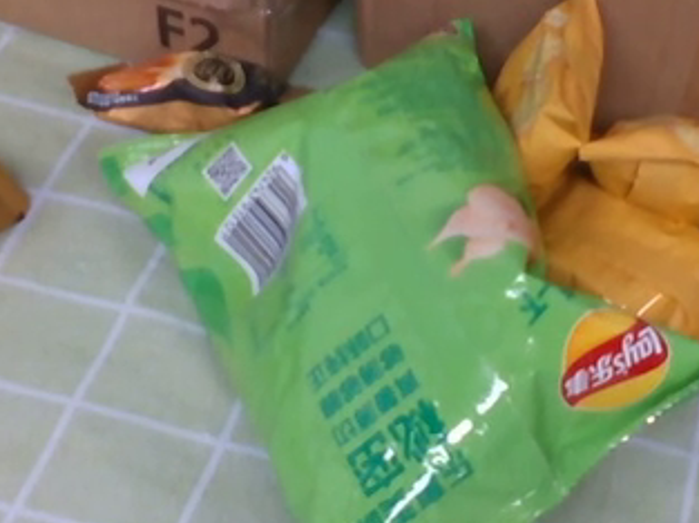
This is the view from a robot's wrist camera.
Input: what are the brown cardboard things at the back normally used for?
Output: They're boxes, used for packing, storing or shipping goods.
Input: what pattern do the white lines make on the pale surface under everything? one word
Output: grid
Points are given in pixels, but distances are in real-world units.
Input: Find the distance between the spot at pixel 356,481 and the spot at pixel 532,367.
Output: 5.7 centimeters
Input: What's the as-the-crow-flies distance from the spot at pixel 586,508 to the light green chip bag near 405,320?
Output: 9.0 centimeters
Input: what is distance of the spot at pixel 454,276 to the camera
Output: 37.3 centimeters
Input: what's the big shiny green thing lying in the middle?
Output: a bag of Lay's chips
